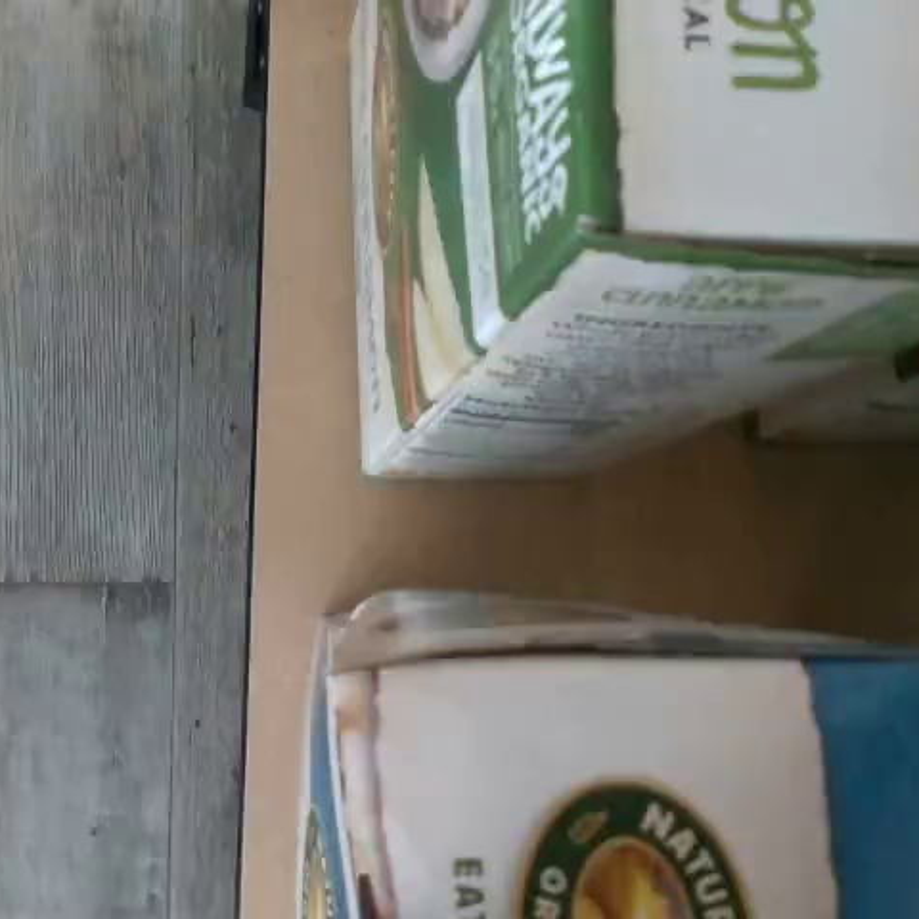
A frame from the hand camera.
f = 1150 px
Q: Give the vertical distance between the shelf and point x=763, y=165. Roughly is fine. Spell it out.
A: twenty centimetres
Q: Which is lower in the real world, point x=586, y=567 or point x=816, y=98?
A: point x=586, y=567
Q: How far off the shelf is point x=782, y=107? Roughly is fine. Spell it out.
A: twenty centimetres
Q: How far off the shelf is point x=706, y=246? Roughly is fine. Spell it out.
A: twenty centimetres
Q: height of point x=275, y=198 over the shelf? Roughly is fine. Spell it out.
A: zero centimetres
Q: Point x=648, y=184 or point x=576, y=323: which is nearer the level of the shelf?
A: point x=576, y=323
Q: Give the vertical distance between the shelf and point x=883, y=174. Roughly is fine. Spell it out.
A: twenty centimetres
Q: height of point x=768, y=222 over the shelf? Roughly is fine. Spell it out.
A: twenty centimetres
